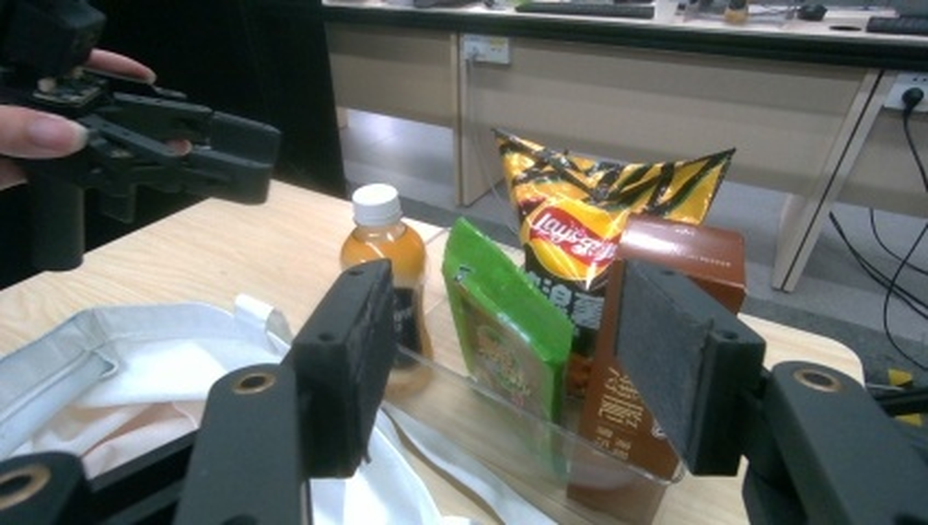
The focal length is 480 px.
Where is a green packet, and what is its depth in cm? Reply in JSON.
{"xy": [513, 327], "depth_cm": 25.5}
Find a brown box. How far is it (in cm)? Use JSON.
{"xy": [694, 248], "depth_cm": 20.6}
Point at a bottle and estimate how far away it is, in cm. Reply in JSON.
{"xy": [384, 237], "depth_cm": 30.5}
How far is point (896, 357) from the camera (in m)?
1.27
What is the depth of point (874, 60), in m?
1.07
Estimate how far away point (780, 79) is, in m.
1.24
